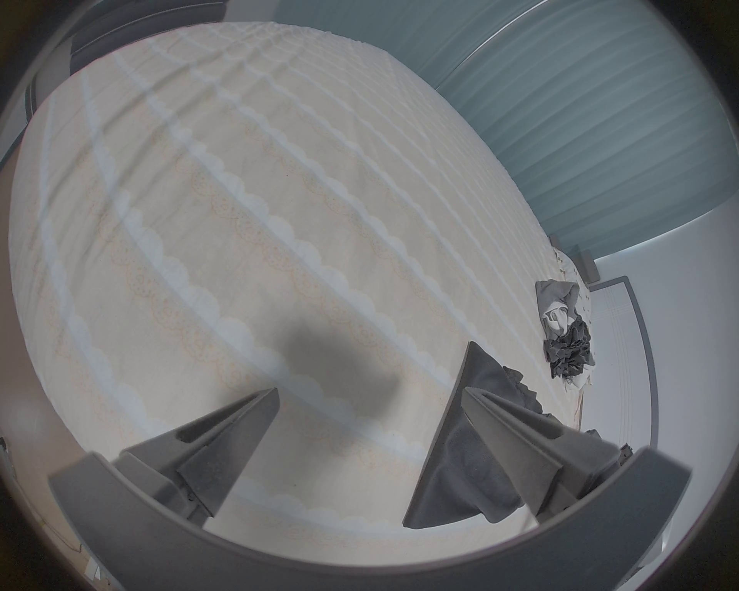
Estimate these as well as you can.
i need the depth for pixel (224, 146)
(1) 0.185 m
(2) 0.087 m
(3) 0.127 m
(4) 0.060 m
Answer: 3
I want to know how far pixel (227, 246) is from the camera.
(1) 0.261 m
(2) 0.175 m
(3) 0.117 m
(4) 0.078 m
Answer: 3
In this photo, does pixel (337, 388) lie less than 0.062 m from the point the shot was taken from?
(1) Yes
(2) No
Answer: 2
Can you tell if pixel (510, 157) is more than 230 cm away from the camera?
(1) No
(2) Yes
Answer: 1
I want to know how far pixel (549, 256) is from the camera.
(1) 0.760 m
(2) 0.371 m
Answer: 1
